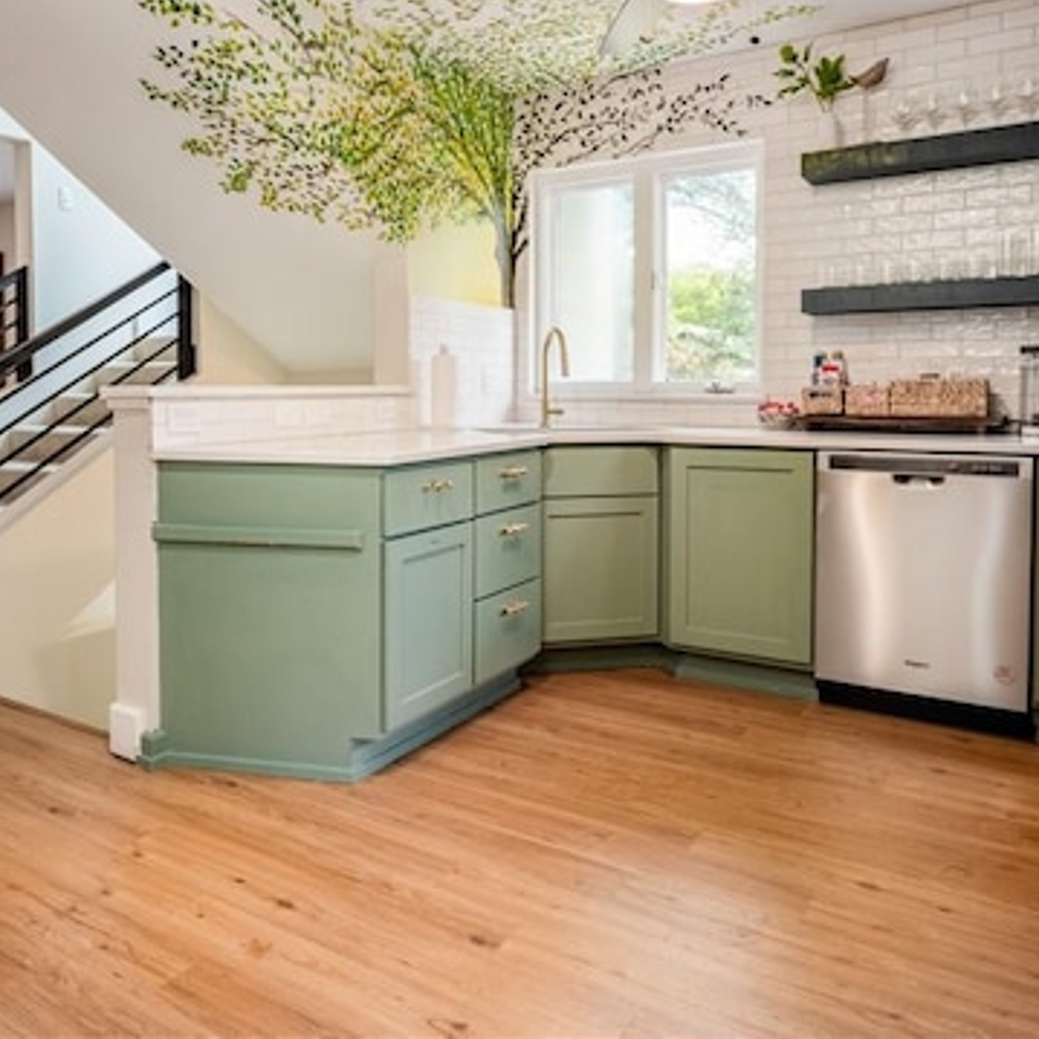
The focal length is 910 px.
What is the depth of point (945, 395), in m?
3.166
